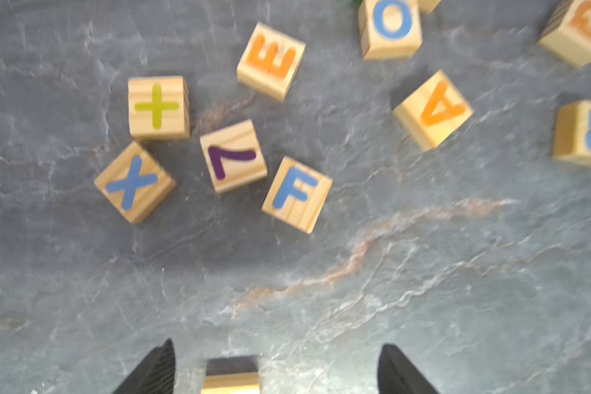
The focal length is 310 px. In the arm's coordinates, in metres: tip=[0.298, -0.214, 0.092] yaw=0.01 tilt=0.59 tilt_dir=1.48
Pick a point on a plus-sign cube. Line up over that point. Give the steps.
Plus-sign cube: pixel (159, 107)
Going straight down, the gripper lands at: (257, 303)
Offset right in the image: about -0.053 m
Offset up in the image: about 0.101 m
Image right, in the arm's axes = (cos(yaw), sin(yaw)) = (cos(0.01), sin(0.01)) = (1.000, 0.010)
Image up, in the arm's axes = (-sin(yaw), cos(yaw)) = (-0.010, 1.000)
Move = offset right * image right + offset up * image up = -0.053 * (1.000, 0.010) + 0.101 * (-0.010, 1.000) = (-0.054, 0.100) m
Target = tip + move = (0.298, -0.214) + (-0.054, 0.100) = (0.244, -0.114) m
Distance to move = sqrt((-0.054)^2 + 0.100^2) = 0.114 m
Lined up already (within 0.02 m)? 0.114 >= 0.02, so no
